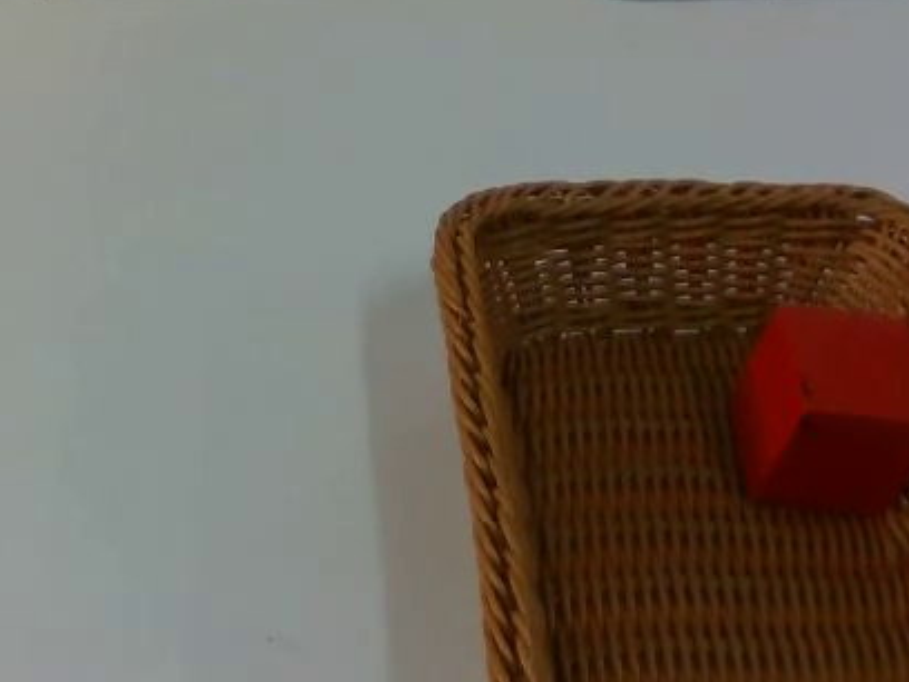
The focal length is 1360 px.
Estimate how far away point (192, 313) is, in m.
0.580
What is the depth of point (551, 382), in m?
0.539
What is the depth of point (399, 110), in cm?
67.6
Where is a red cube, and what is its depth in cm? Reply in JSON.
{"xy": [841, 417], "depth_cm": 45.5}
